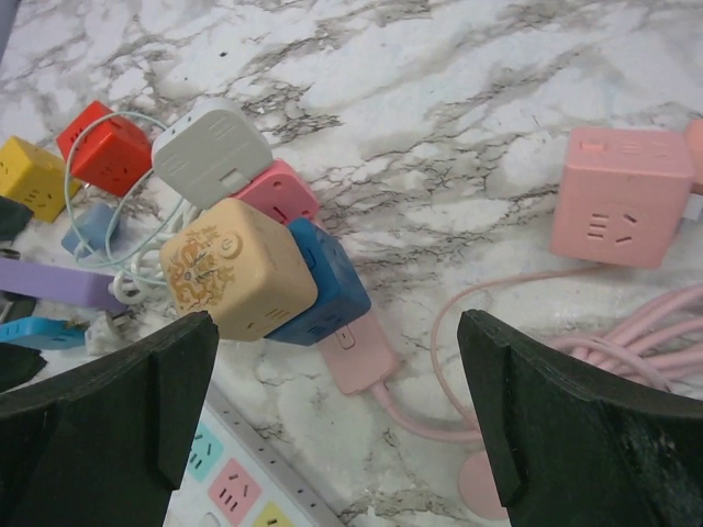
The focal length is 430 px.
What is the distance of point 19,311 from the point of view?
0.466 metres

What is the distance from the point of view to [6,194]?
1.429 ft

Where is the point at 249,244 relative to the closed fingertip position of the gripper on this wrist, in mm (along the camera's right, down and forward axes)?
(-44, -30, 58)

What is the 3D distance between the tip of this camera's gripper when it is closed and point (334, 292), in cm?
10.6

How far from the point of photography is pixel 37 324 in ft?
1.221

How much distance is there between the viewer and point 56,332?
1.261ft

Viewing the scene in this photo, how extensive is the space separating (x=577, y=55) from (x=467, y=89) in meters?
0.083

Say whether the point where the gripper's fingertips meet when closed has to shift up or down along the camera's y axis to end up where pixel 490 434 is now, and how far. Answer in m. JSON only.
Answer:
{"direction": "down", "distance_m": 0.028}

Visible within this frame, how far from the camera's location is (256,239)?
8.20 inches

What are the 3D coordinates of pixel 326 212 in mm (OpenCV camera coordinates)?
(-23, -45, 366)

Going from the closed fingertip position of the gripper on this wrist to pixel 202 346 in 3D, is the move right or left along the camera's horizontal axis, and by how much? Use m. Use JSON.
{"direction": "left", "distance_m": 0.042}

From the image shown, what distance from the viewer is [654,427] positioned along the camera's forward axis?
2.14 inches

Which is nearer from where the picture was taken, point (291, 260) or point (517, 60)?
point (291, 260)

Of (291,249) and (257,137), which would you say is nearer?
(291,249)

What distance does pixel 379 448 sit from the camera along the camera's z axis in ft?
1.004

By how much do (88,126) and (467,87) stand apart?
348 mm

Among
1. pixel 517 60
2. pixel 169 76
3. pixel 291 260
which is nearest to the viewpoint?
pixel 291 260

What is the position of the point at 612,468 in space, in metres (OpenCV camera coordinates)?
(0.038, 0.030, 0.063)

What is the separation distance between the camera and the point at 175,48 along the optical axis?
1.594 feet

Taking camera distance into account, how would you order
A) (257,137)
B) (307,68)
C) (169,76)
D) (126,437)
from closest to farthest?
(126,437), (257,137), (307,68), (169,76)

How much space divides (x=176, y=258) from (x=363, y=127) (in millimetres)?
215

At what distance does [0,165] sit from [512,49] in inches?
20.19

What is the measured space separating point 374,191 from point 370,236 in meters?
0.039

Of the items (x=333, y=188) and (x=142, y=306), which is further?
(x=142, y=306)

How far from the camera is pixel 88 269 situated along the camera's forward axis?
45.1cm

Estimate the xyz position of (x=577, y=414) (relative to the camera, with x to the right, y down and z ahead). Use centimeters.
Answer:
(3.8, 2.5, 7.3)

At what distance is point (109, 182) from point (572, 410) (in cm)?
47.1
